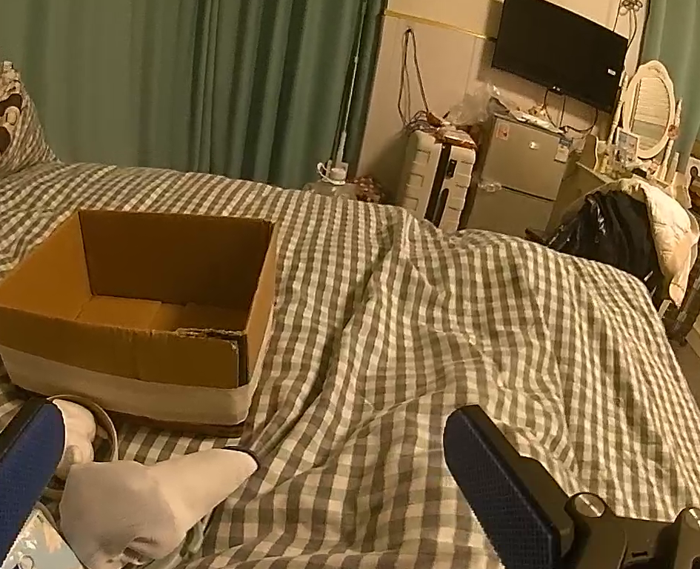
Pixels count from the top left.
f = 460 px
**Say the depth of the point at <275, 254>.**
~42.1 cm

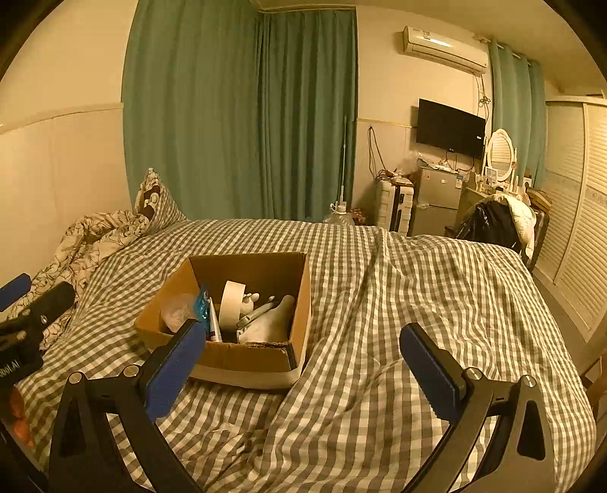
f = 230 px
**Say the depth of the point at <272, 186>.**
~228.1 cm

